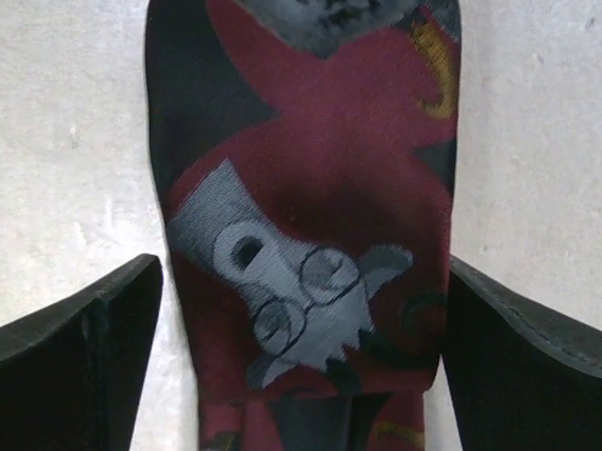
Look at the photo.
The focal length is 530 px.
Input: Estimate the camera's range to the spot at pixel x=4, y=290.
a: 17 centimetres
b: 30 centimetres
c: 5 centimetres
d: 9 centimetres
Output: a
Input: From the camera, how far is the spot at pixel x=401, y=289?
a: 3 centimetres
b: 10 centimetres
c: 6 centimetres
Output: b
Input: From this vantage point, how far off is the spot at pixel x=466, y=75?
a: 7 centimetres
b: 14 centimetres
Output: b
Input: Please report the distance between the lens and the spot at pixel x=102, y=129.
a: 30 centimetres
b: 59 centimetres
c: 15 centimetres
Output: c
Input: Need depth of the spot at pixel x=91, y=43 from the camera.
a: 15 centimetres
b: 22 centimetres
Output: a
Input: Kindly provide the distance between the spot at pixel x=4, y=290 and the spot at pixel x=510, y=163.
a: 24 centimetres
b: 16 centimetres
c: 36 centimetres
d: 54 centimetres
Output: b
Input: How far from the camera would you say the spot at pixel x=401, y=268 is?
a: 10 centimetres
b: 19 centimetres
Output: a
